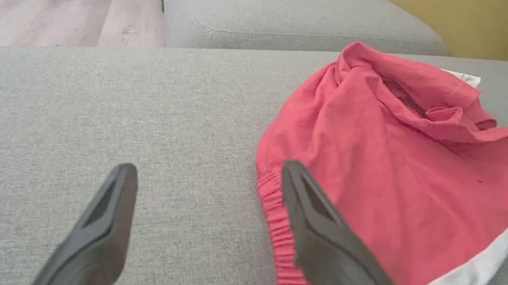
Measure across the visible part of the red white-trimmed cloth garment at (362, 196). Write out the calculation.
Physical size ≈ 16.0 cm
Endpoints: (267, 130), (488, 283)
Size in the image = √((488 - 267)² + (283 - 130)²) = 269 px
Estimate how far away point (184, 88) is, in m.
0.370
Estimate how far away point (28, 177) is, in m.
0.255
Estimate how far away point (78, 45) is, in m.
1.445
